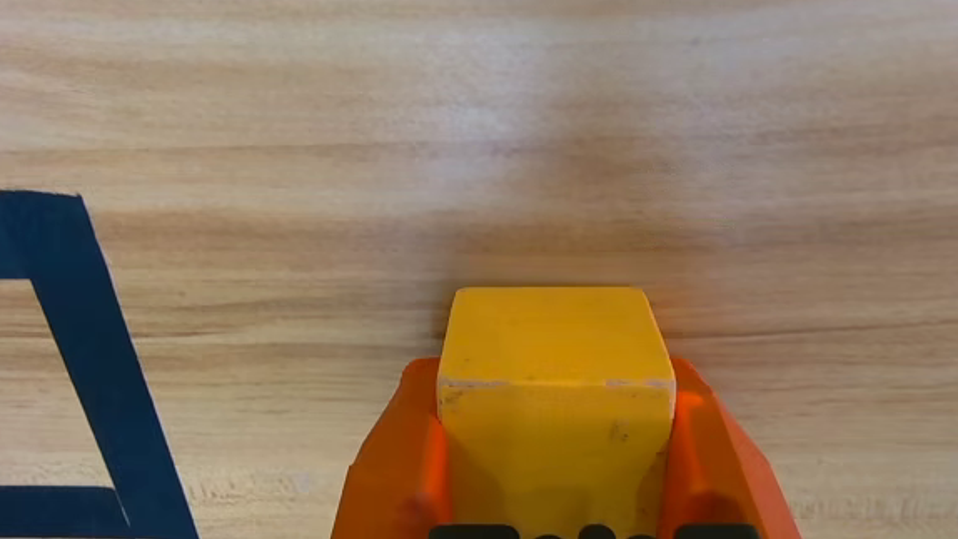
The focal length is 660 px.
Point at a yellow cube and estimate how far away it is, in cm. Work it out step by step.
Pixel: (558, 377)
Endpoints: (439, 416), (671, 416)
Size in the image = 671 - 439 = 232 px
Actual size ~ 4.0 cm
Depth = focal length * actual size / size in the image = 660 * 4.0 / 232 = 11.4 cm
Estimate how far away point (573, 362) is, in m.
0.116
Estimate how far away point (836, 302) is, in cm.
14.0
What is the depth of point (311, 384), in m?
0.160
